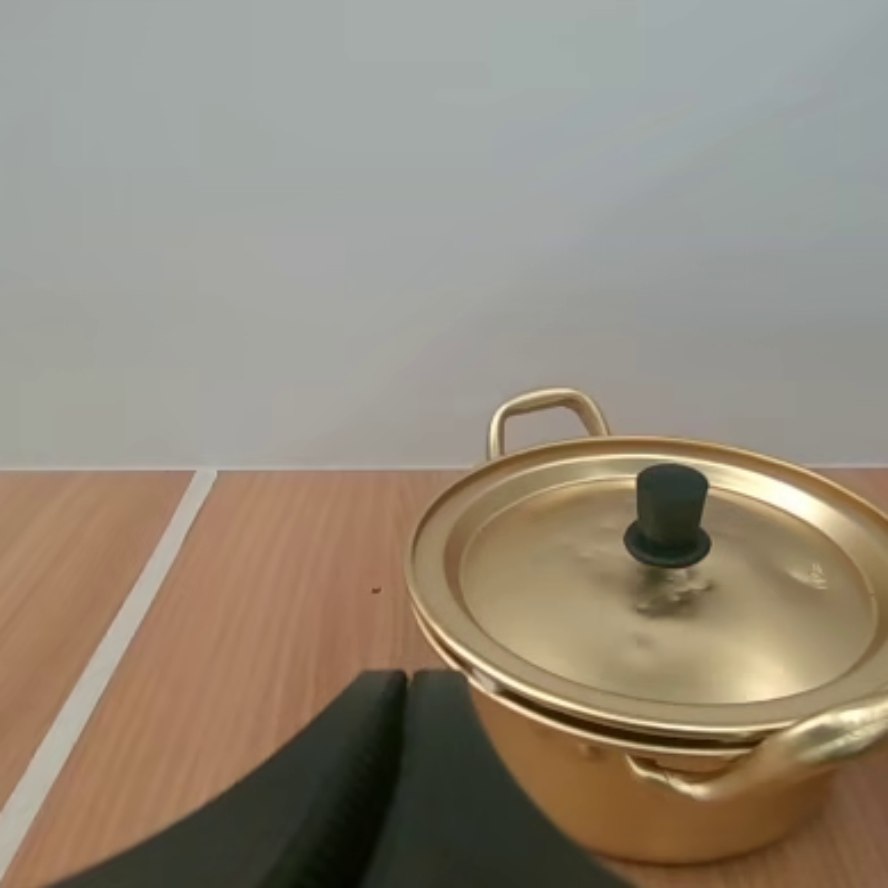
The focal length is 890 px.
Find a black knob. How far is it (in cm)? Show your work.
Position in the image: (665, 537)
Endpoints: (666, 464), (666, 567)
Size in pixels = 567 - 464 = 103 px
True size ≈ 3.3 cm
Depth = focal length × true size / size in pixels = 890 × 3.3 / 103 = 28.5 cm
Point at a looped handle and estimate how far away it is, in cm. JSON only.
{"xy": [549, 398], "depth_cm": 36.8}
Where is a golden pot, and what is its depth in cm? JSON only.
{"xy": [685, 626], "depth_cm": 25.8}
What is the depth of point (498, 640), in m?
0.258
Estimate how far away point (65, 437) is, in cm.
48.7
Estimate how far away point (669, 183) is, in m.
0.428
